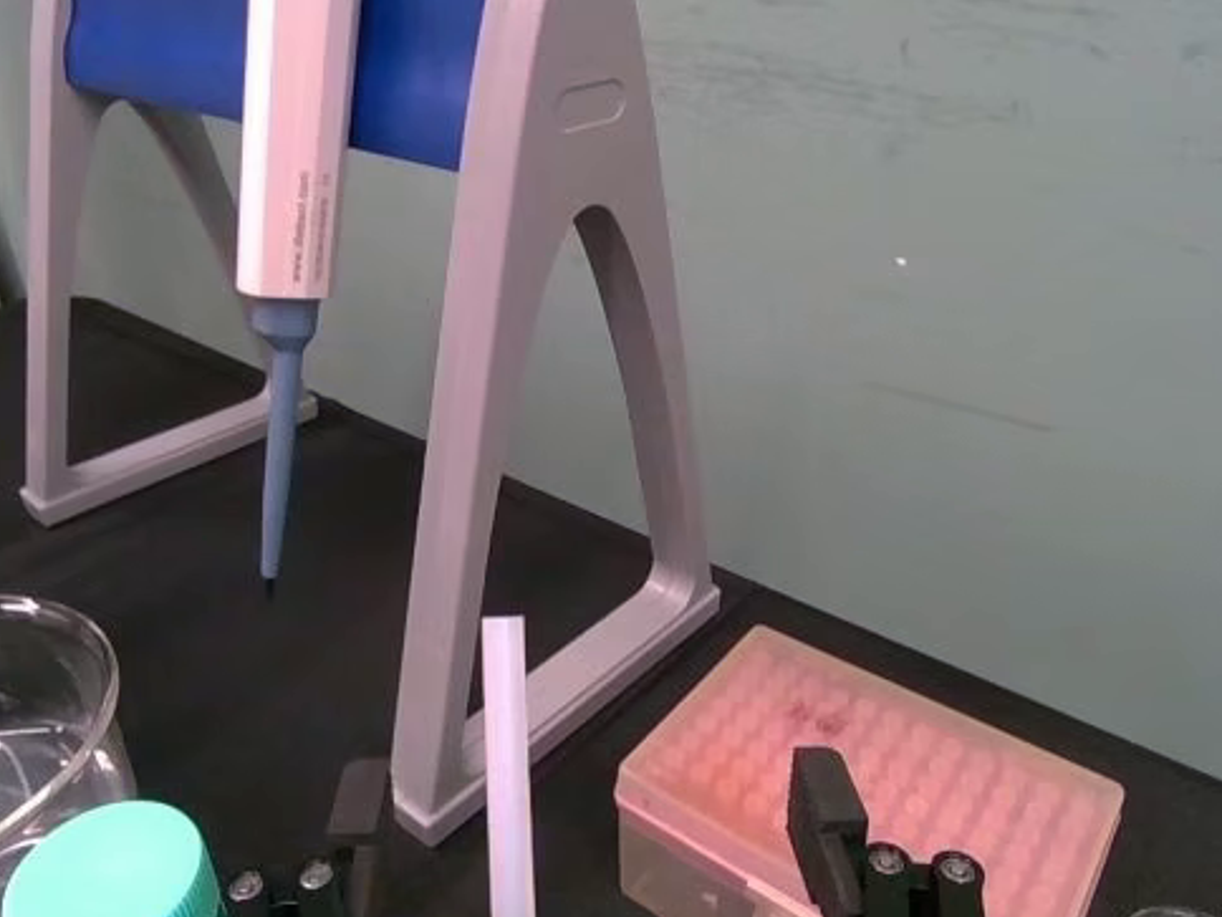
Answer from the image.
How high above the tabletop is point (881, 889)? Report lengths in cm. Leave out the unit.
15.5
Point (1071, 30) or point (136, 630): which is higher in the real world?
point (1071, 30)
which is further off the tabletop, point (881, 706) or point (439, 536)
point (439, 536)
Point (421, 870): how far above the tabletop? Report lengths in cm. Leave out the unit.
0.0
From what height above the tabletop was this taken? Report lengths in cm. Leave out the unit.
27.2
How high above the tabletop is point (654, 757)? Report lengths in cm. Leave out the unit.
5.3
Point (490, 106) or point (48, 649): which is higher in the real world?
point (490, 106)
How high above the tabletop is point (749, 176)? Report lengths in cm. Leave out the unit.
9.8
